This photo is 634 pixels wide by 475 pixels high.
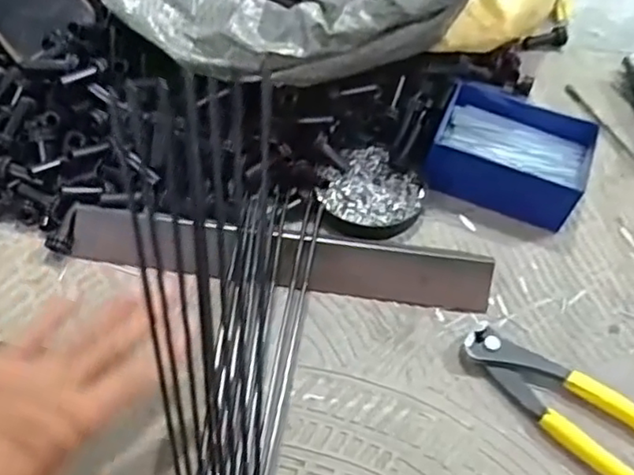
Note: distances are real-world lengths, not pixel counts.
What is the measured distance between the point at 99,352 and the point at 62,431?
0.152ft

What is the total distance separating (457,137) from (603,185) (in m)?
0.121

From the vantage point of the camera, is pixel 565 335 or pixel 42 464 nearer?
pixel 42 464

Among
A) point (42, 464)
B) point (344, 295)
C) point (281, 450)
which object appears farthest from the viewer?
point (344, 295)

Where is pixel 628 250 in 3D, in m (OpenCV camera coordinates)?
(0.228, 0.010, 0.488)

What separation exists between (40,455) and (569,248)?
382mm

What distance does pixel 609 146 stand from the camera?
0.552 metres

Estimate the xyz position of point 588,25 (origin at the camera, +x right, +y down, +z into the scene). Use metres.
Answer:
(0.272, -0.213, 0.673)

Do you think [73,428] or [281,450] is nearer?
[73,428]

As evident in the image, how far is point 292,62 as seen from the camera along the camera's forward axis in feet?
1.487

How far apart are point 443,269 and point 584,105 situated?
25.2 cm

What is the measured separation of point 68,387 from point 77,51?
0.895ft

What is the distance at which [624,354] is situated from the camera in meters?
0.430

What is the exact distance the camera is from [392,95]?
0.513m

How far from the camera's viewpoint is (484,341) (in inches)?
15.99

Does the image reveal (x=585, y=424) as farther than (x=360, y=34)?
No

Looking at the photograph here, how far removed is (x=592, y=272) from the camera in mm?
471

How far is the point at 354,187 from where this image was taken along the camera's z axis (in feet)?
1.605

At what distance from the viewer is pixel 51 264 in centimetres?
42.8

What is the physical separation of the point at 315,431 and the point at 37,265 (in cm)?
22.2

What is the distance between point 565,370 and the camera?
40.3cm

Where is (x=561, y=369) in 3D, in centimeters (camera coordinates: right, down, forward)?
(15.0, 8.2, 40.3)

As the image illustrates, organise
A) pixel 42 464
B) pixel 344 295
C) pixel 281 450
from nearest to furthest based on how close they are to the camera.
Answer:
1. pixel 42 464
2. pixel 281 450
3. pixel 344 295
